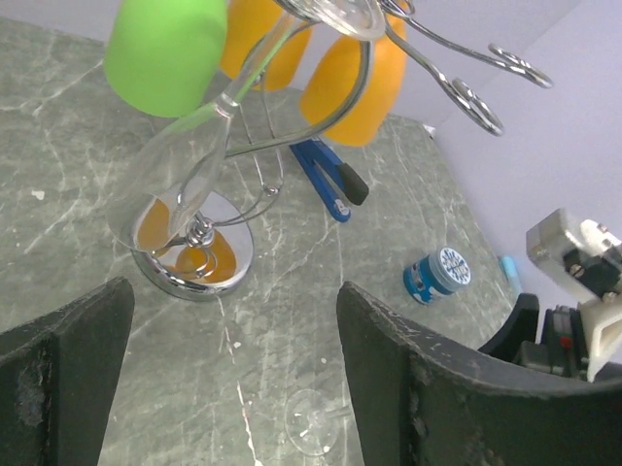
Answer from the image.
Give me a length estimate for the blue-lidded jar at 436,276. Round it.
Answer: Taking its longest dimension, the blue-lidded jar at 436,276 measures about 9 centimetres.
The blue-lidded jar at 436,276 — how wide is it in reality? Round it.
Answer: In reality, the blue-lidded jar at 436,276 is 6 centimetres wide.
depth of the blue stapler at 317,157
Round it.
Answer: Along the camera's viewing axis, the blue stapler at 317,157 is 63 centimetres out.
